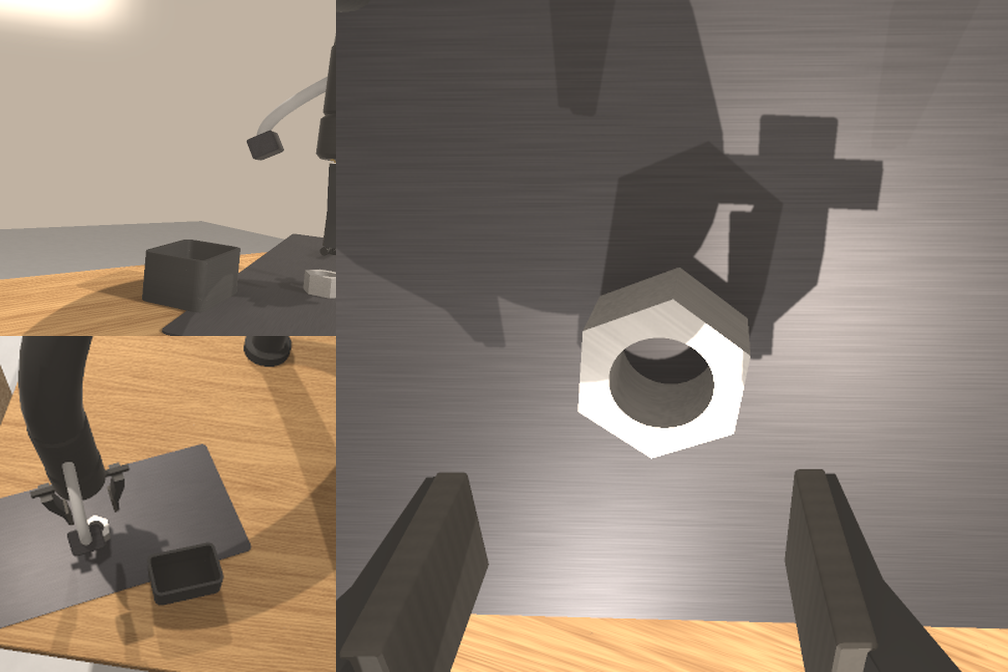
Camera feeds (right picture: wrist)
### In the direction the gripper is pointing, how far off is the nut? [cm] Answer in a sentence.
For the fingertips to be even with the nut, the arm must advance 4.2 cm.

